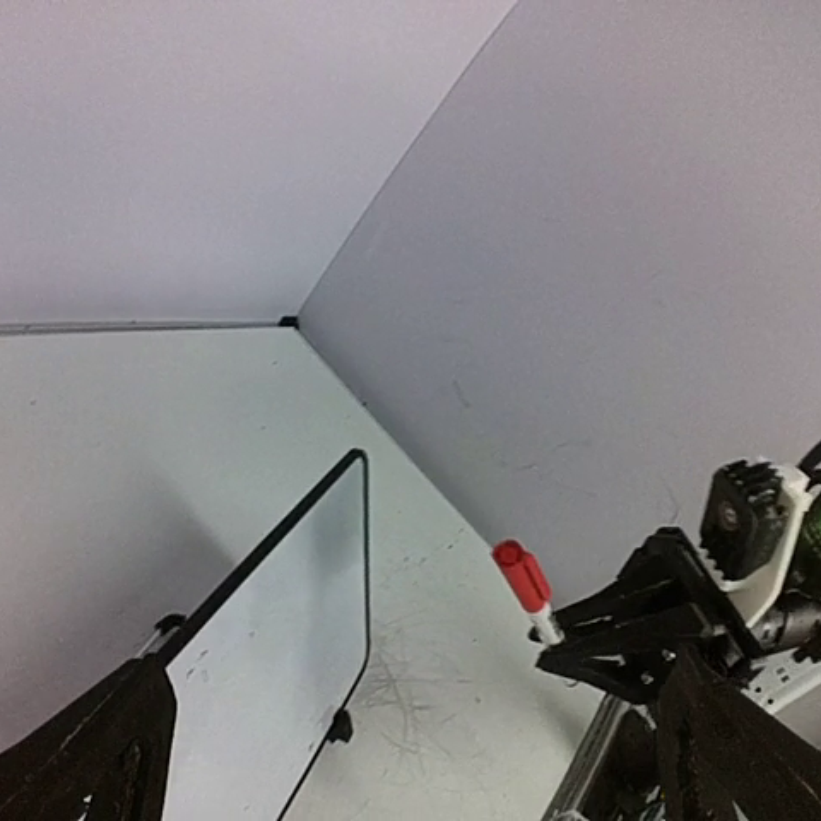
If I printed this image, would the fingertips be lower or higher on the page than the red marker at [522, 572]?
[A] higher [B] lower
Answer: [B] lower
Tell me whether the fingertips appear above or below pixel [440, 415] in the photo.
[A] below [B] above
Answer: [A] below
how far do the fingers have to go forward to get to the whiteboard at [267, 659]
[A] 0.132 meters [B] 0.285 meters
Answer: [A] 0.132 meters
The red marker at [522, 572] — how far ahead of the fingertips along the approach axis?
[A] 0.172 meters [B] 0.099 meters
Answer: [B] 0.099 meters
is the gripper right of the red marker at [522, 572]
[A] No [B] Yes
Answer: [A] No
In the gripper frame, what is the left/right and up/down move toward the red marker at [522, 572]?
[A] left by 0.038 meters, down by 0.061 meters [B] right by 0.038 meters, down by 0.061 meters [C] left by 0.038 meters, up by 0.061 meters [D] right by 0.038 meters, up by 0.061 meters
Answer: [B] right by 0.038 meters, down by 0.061 meters
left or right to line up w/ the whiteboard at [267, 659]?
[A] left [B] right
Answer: [A] left
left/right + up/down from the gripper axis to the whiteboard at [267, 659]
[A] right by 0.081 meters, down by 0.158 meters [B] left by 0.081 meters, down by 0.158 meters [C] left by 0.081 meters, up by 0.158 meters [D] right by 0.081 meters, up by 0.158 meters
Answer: [B] left by 0.081 meters, down by 0.158 meters
